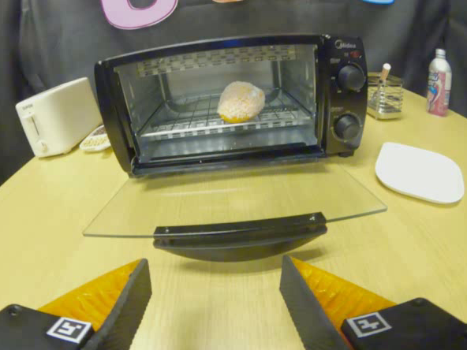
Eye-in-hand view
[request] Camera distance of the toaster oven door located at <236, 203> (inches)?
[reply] About 11.9 inches from the camera.
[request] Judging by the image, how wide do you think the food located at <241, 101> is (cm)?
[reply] Roughly 5.8 centimetres.
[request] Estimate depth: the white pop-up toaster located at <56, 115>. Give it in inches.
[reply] About 18.9 inches from the camera.
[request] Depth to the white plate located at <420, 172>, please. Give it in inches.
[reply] I'd say 11.1 inches.
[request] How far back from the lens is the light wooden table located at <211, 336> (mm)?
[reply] I'd say 155 millimetres.
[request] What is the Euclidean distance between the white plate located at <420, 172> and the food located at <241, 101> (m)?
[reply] Around 0.278 metres, point to point.
